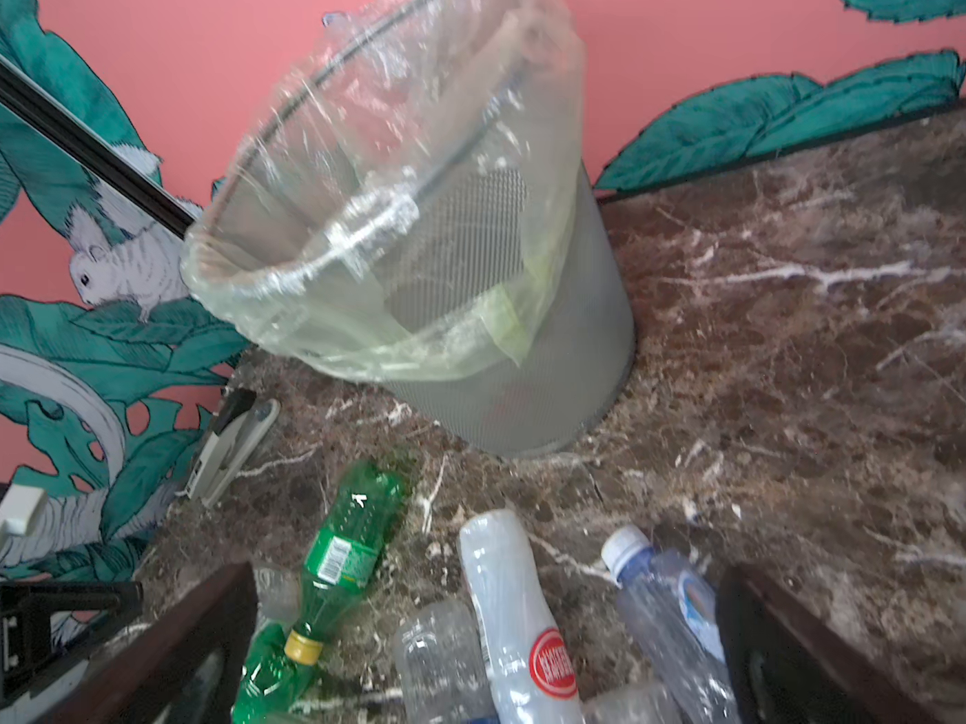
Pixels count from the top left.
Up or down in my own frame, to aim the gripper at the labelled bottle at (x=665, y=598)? down
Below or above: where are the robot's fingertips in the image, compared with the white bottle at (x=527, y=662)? above
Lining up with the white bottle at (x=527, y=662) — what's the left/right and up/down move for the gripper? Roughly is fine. 3 cm right, then 22 cm down
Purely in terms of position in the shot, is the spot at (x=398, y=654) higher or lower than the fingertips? lower
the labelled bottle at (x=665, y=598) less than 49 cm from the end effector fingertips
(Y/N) Y
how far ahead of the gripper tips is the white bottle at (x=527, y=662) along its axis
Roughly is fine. 11 cm
